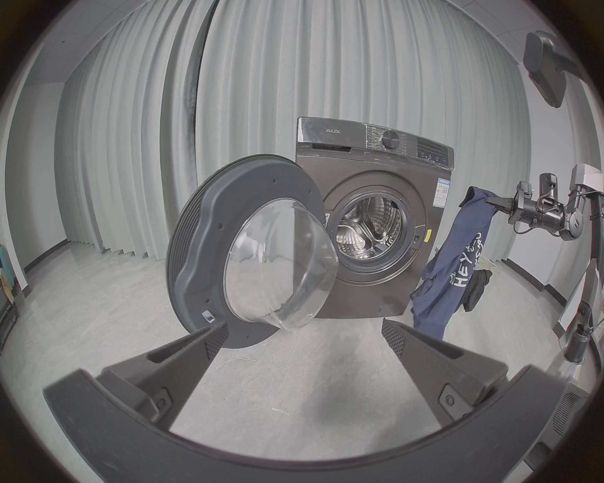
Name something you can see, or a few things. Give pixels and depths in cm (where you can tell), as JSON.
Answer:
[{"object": "blue shirt", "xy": [455, 269]}, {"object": "open door", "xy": [252, 252], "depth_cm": 26.6}]

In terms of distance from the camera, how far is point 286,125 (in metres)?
0.849

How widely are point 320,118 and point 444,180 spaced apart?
1.640ft

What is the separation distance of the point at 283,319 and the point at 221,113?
1.162 m

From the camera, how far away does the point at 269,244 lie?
0.285m

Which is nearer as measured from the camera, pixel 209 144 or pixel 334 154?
pixel 334 154

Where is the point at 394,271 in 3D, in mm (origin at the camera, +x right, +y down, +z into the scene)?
(396, 132, 637)

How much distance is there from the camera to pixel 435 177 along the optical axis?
1.539 ft

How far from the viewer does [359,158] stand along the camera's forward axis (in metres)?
0.467

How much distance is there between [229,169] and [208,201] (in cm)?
6.0

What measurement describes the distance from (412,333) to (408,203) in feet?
1.975

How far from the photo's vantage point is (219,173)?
21.7 cm

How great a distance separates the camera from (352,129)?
17.04 inches

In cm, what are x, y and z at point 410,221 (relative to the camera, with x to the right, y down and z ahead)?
(41.0, -7.2, 55.0)

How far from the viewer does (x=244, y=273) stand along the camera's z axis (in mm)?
266

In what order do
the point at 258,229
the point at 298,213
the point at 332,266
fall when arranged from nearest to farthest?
1. the point at 258,229
2. the point at 298,213
3. the point at 332,266

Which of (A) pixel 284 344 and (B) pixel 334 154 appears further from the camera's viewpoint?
(A) pixel 284 344

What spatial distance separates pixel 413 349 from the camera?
6.1cm
